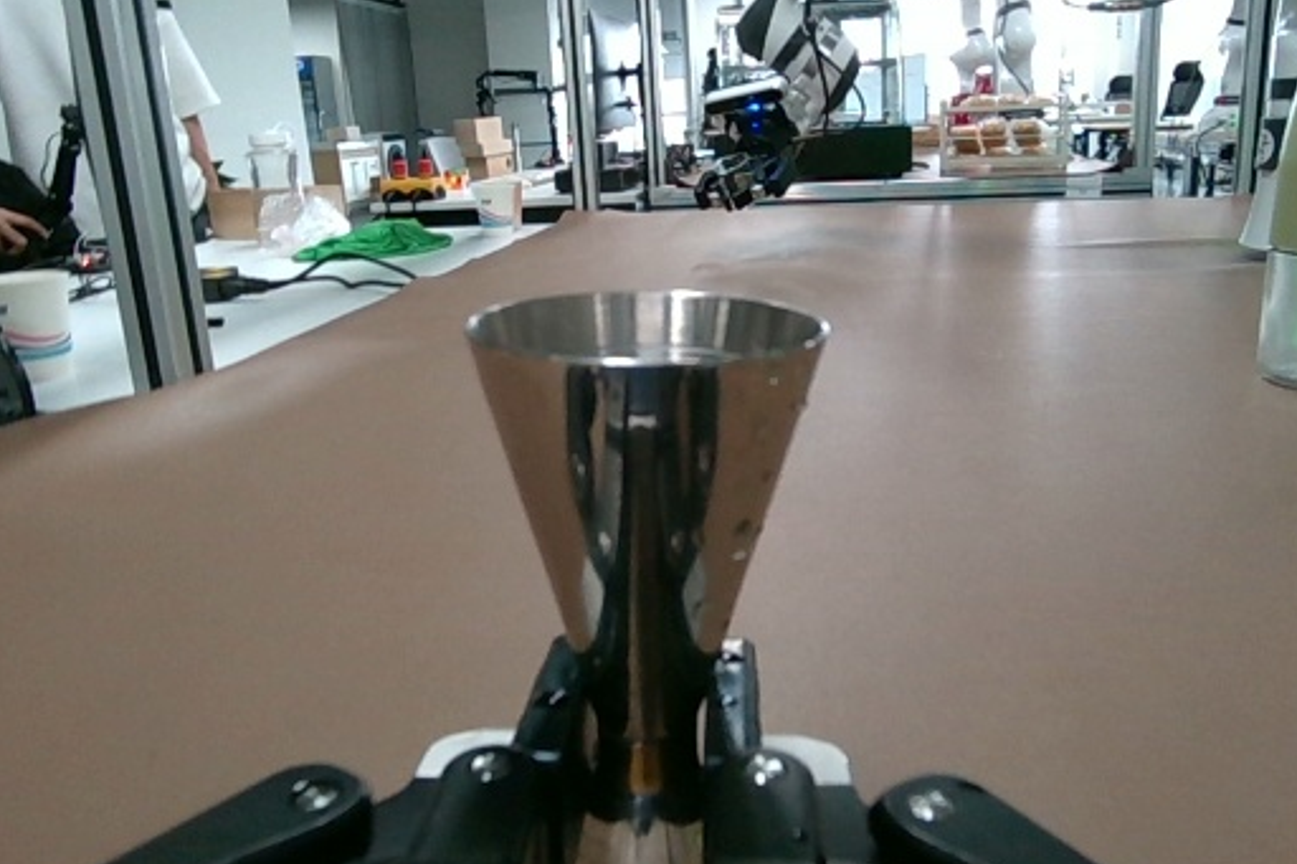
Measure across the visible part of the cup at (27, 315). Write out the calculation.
True span: about 9.0 cm
Edges: (24, 271), (33, 380)
Span in pixels = sqrt((33 - 24)^2 + (380 - 271)^2) = 109 px
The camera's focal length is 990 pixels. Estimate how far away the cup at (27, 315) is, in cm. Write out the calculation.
Distance from the camera = focal length * true span / span in pixels = 990 * 9.0 / 109 = 81.7 cm
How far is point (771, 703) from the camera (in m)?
0.309
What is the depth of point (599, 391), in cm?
10.6
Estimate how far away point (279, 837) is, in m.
0.103
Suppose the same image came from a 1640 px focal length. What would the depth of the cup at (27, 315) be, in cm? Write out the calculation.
Distance from the camera = focal length * true span / span in pixels = 1640 * 9.0 / 109 = 135.4 cm
